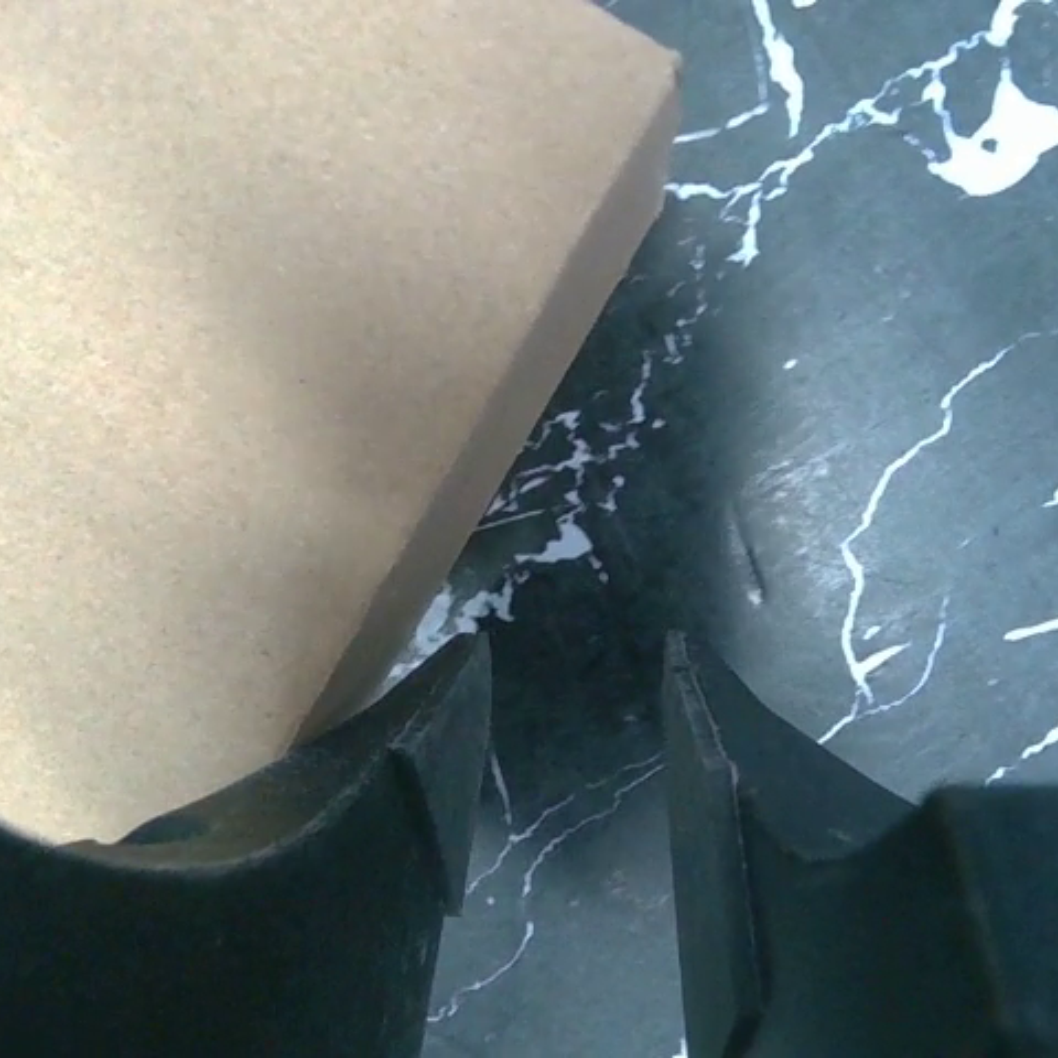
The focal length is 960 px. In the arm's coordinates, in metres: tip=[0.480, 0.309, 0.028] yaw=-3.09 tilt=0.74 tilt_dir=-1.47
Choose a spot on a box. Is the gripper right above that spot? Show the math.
Box: at (159, 263)
Where the gripper would land: (571, 644)
Offset right in the picture ≈ -0.047 m
Offset up in the picture ≈ 0.056 m
Picture right, in the arm's axes = (cos(yaw), sin(yaw)) = (cos(-3.09), sin(-3.09)) = (-0.999, -0.052)
Picture up, in the arm's axes = (-sin(yaw), cos(yaw)) = (0.052, -0.999)
Move = offset right × picture right + offset up × picture up = -0.047 × (-0.999, -0.052) + 0.056 × (0.052, -0.999) = (0.050, -0.053) m
Goal = tip + move = (0.480, 0.309) + (0.050, -0.053) = (0.530, 0.256) m
Length of the move = √(0.050² + (-0.053)²) = 0.073 m
Lined up (within 0.02 m)? 0.073 ≥ 0.02, so no
